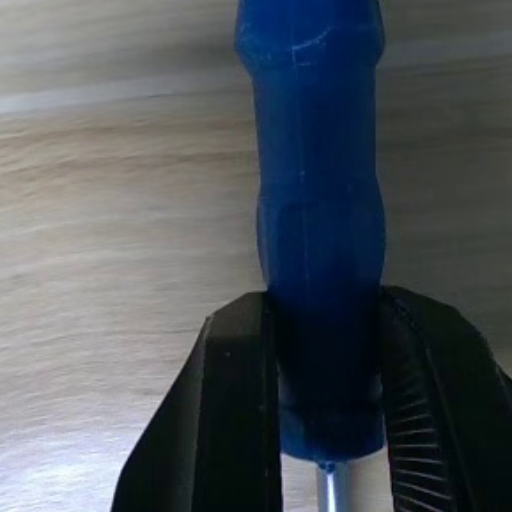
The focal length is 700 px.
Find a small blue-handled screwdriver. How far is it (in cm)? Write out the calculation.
Location: (310, 89)
Opposite edges: (257, 146), (374, 146)
Apparent size = 374 - 257 = 117 px
Actual size: about 1.6 cm
Depth = focal length * actual size / apparent size = 700 * 1.6 / 117 = 9.6 cm
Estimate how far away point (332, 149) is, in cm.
9.1
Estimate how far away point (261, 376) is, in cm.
7.3
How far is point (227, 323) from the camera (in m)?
0.083
